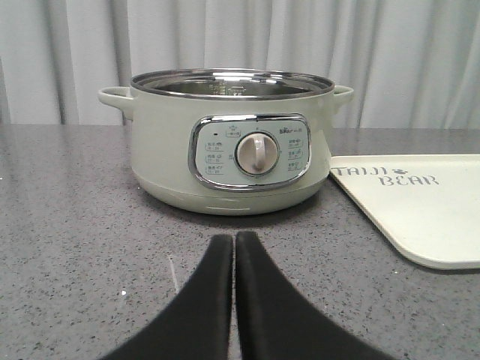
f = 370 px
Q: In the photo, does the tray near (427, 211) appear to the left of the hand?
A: no
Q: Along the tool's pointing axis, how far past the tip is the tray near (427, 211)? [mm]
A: approximately 262mm
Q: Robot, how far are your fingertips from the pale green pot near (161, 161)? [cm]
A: approximately 26.6cm
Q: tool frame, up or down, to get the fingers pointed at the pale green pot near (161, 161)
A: down
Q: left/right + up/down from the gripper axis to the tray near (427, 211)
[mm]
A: right by 220mm; down by 129mm
